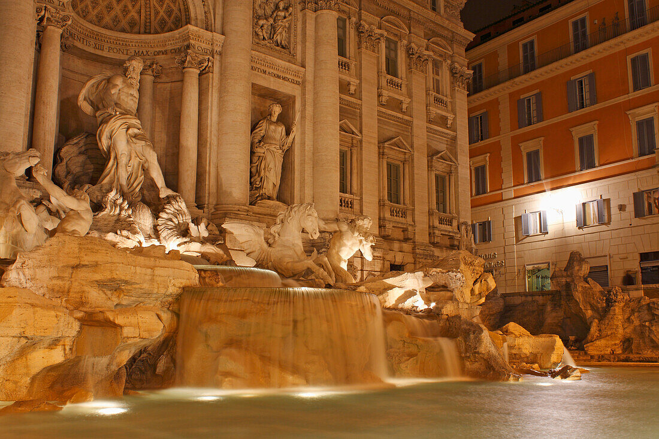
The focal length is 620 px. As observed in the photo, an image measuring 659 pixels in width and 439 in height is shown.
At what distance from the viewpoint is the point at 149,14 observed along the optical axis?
16.6 meters

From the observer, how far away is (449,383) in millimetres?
9789

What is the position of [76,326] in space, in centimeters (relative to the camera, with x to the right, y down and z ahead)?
(-281, 119, 693)

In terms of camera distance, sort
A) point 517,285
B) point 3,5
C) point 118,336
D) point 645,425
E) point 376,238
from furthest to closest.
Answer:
point 517,285 > point 376,238 > point 3,5 > point 118,336 > point 645,425

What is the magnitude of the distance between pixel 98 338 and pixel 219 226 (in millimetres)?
8028

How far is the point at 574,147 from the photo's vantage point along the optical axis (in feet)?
89.6

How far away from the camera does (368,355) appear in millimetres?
9820

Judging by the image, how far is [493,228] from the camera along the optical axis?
1201 inches

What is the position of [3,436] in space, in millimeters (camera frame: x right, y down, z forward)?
(-2723, 1814, 5199)

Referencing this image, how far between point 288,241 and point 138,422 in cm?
761

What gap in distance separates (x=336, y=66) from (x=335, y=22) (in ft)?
4.49

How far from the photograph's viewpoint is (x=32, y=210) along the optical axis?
372 inches

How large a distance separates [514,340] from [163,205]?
8057 mm

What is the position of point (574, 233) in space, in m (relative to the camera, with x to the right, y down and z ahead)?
(10.55, 0.59, 26.81)

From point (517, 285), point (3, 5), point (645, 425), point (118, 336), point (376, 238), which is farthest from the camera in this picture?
point (517, 285)

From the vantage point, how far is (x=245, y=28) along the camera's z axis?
16625 millimetres

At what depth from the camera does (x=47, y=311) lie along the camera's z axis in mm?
6645

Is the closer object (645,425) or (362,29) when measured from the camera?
(645,425)

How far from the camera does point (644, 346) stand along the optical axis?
56.4ft

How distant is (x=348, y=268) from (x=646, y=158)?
1406 cm

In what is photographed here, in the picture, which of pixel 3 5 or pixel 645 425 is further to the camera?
pixel 3 5

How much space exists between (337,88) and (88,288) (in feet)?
41.9

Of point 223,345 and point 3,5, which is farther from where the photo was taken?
point 3,5
